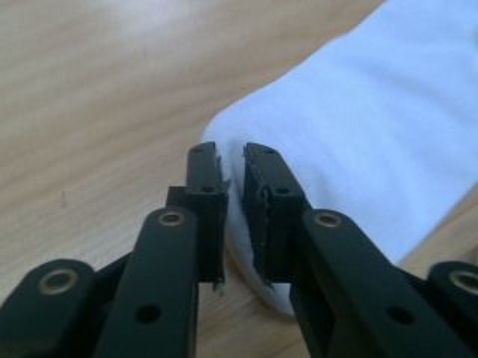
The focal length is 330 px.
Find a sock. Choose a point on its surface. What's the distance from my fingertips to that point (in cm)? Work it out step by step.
Where the fingertips would meet: pixel (238, 184), depth ≈ 11.2 cm
Sock: pixel (390, 120), depth ≈ 13.4 cm
Forward = object depth − fingertip depth = 13.4 − 11.2 = 2.2 cm
Right of the fingertips ≈ 6.6 cm
Down from the fingertips ≈ -2.7 cm
Straight-line distance = √(forward² + right² + down²) = √(2.2² + 6.6² + (-2.7)²) = 7.5 cm
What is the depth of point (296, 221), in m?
0.081
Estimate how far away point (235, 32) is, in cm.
15.8
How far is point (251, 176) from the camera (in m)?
0.096
